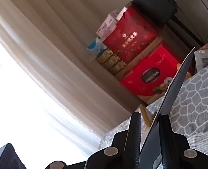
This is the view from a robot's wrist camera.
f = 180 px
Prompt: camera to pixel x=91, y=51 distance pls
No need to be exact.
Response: Roughly 43 inches

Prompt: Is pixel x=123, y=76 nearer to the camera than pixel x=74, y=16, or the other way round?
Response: Pixel x=123, y=76

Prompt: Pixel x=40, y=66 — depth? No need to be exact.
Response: Roughly 34 inches

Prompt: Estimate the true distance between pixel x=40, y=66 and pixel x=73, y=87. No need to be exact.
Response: Roughly 8 inches

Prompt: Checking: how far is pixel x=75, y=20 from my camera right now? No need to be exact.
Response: Roughly 47 inches

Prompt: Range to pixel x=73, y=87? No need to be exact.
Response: Roughly 36 inches

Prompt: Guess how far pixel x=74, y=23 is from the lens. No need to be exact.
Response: Roughly 46 inches

